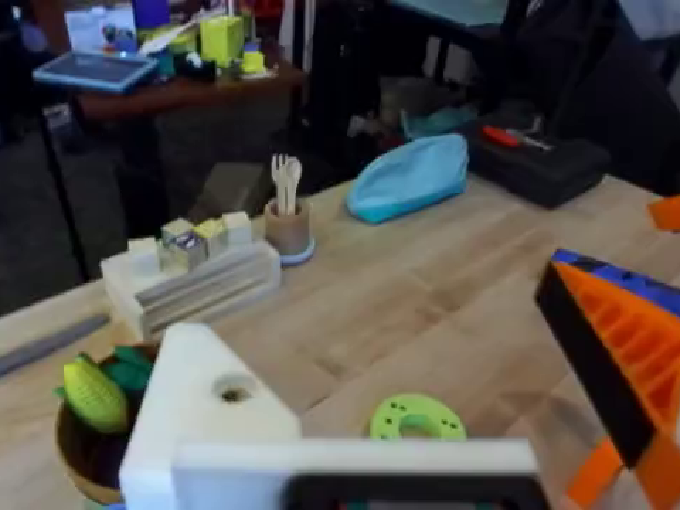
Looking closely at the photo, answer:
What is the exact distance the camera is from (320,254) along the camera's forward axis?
71.7 cm

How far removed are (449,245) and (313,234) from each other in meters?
0.196

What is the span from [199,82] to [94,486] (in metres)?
1.369

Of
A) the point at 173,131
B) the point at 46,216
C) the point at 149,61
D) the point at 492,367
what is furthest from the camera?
the point at 173,131

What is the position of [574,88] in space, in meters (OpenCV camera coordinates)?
(0.707, -0.505, 1.635)

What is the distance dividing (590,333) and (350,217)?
25.95 inches

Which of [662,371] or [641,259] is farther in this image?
[641,259]

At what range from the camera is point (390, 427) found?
0.480 m

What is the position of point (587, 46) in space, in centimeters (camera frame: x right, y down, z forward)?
(70.3, -59.8, 154.6)

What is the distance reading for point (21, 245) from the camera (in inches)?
80.40

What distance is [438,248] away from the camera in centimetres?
75.0

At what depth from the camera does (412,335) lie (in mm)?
607

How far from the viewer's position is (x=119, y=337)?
1.848 ft

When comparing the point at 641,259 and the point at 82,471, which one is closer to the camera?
the point at 82,471

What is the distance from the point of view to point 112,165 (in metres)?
2.591

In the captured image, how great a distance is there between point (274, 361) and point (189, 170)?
2.194 metres

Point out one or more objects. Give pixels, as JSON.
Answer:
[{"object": "bare white holder", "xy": [203, 411]}]

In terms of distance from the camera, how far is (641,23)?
72.18 inches
